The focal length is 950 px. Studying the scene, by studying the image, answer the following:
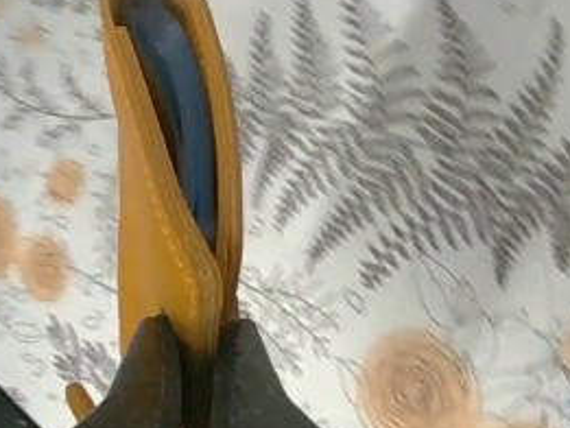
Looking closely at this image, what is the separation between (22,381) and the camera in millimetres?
406

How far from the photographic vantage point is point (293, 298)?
0.33 m

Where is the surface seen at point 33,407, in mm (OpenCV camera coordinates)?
(-109, 84, 400)

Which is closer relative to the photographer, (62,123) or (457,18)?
(457,18)

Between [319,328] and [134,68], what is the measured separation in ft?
0.63

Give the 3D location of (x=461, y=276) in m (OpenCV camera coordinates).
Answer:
(0.053, 0.019, 0.295)

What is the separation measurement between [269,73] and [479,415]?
135mm

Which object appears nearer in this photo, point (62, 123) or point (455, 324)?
point (455, 324)

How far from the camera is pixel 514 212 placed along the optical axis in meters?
0.28

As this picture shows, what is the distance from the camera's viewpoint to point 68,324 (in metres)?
0.39

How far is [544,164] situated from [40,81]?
0.22m

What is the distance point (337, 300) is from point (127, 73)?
185 mm

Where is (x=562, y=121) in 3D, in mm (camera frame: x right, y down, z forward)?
(78, -26, 278)

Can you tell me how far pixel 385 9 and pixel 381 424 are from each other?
134 mm

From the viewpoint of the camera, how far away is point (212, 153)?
0.14 metres

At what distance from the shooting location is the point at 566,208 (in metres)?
0.28

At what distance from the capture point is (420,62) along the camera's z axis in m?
0.30

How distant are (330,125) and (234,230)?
7.45 inches

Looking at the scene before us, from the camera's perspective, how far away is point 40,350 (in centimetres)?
39.8

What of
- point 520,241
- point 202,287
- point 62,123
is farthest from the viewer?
point 62,123

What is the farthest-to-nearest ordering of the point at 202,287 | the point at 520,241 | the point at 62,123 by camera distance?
the point at 62,123 > the point at 520,241 > the point at 202,287

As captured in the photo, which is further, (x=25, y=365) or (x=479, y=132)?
(x=25, y=365)

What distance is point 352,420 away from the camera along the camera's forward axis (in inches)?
12.39
